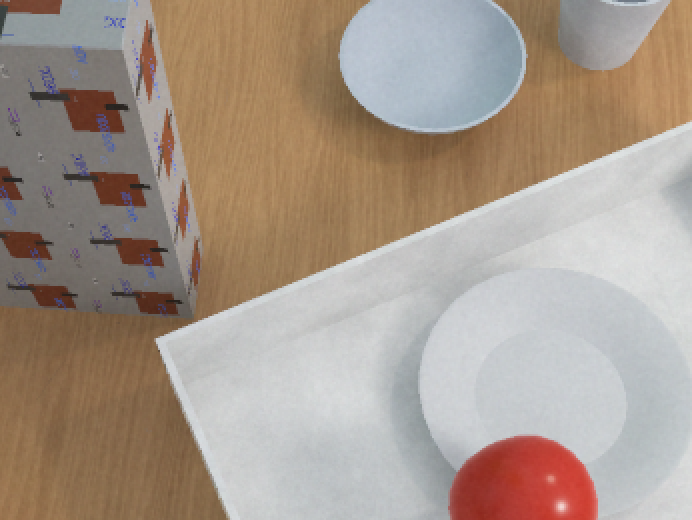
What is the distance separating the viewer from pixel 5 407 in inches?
26.46

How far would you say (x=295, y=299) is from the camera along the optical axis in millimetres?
643

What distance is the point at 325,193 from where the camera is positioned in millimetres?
753

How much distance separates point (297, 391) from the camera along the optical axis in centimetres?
67.9

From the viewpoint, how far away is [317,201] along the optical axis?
75.0 cm

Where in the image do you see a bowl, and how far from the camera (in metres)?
(433, 59), 0.805 metres
